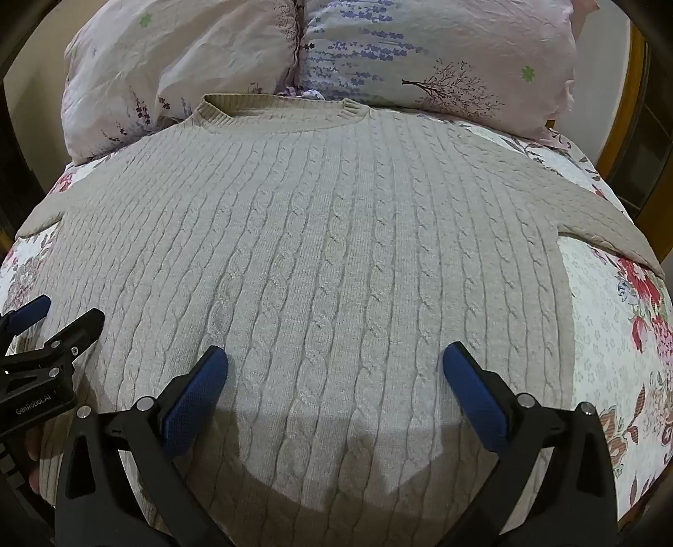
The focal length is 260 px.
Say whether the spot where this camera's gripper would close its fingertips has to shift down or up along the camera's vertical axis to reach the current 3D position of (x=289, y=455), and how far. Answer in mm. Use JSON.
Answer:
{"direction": "down", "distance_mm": 40}

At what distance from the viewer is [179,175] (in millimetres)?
198

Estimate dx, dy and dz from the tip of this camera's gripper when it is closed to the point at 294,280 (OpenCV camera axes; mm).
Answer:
(-22, -33, 5)

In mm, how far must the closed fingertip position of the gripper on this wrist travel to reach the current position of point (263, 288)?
49

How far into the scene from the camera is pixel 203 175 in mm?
193

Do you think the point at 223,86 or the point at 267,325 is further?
the point at 223,86

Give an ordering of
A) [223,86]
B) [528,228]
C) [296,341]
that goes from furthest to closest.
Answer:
[223,86] → [528,228] → [296,341]

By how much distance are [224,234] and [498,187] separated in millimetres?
211

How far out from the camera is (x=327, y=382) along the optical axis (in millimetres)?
107

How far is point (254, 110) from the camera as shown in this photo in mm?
262

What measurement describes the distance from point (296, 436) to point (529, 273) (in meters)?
0.16

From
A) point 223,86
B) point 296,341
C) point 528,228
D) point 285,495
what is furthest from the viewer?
point 223,86

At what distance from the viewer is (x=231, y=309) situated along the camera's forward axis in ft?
0.41

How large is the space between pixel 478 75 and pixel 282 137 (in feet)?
0.80

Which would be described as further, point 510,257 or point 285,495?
point 510,257

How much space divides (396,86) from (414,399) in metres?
0.32

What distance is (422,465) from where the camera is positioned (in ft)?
0.28

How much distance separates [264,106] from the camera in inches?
10.39

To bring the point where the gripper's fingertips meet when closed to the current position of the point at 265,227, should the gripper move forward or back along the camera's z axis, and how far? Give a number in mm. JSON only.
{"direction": "forward", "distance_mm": 25}

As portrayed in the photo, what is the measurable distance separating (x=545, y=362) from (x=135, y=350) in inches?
9.10

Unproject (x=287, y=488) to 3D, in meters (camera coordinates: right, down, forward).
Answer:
(-0.020, 0.090, 0.080)

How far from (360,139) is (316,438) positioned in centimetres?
23.1

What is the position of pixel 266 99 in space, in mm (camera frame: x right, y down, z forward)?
(-86, -218, 260)

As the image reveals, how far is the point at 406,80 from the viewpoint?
232 millimetres

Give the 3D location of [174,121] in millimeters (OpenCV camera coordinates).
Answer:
(-238, -228, 278)

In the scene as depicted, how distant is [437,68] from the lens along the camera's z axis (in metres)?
0.21

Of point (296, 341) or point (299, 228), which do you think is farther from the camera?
point (299, 228)
